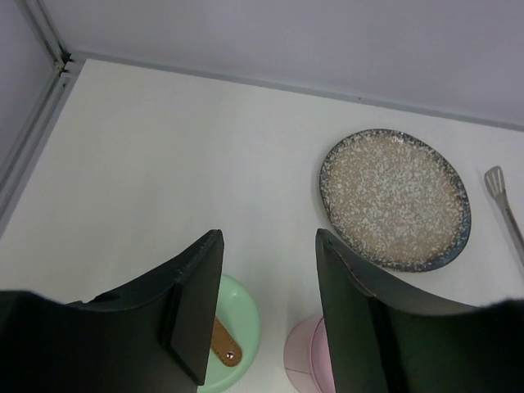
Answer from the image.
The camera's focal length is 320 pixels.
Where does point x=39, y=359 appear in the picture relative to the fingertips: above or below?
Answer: below
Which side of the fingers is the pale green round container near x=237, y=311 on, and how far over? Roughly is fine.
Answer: 3 cm left
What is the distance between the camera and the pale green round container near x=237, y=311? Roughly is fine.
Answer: 29 cm
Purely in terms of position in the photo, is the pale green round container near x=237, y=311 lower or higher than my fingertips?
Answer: lower
